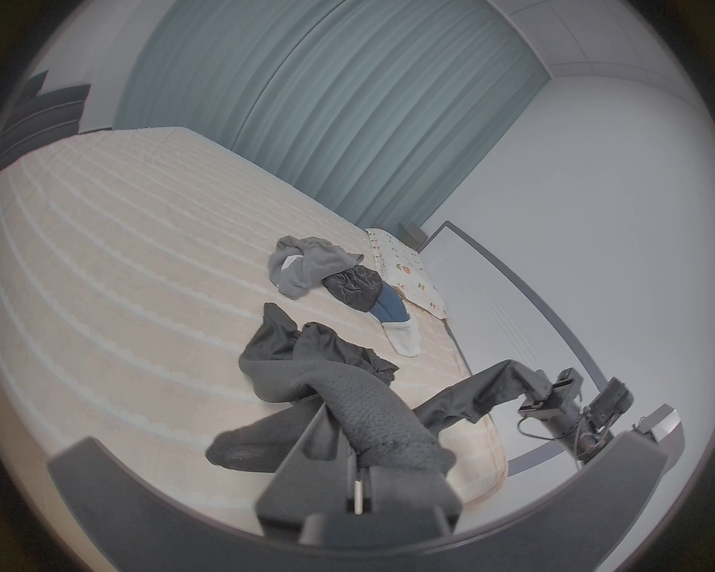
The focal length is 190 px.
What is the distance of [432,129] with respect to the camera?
3.913 feet

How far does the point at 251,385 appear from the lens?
25.8 centimetres

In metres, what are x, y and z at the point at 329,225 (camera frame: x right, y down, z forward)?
(-0.146, -0.320, 0.995)

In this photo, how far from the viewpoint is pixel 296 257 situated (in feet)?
1.626

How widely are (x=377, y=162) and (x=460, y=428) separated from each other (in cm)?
165.3

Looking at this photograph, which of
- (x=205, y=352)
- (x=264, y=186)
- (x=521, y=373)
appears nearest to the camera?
(x=521, y=373)

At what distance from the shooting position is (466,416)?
0.204 metres

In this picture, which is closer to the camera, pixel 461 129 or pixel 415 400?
pixel 415 400

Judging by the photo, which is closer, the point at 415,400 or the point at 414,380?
the point at 415,400

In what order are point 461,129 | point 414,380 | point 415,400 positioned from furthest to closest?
point 461,129, point 414,380, point 415,400

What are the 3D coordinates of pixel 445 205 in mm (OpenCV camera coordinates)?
(774, -704, 1521)

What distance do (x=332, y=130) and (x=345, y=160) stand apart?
0.249 metres

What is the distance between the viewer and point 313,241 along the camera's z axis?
20.48 inches

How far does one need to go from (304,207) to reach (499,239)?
1088mm

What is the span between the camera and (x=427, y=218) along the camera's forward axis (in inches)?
65.12

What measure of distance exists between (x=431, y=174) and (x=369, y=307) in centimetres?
142.6

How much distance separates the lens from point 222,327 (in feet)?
0.951

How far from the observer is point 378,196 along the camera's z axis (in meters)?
1.535

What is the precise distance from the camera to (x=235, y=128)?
1.059 metres

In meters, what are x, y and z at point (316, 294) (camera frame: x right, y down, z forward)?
(-0.110, 0.023, 0.526)

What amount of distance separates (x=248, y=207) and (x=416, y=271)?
815 millimetres

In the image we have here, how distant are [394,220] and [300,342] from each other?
160.7cm

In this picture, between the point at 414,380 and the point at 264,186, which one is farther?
the point at 264,186
